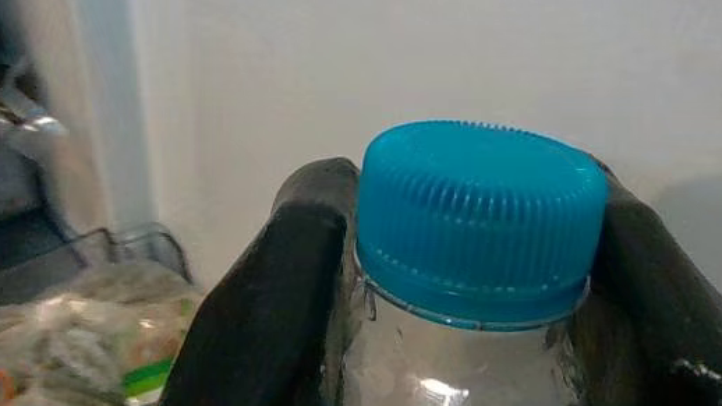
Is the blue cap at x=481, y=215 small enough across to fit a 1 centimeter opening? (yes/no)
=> No
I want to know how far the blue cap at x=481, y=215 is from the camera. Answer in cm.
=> Roughly 6.1 centimeters
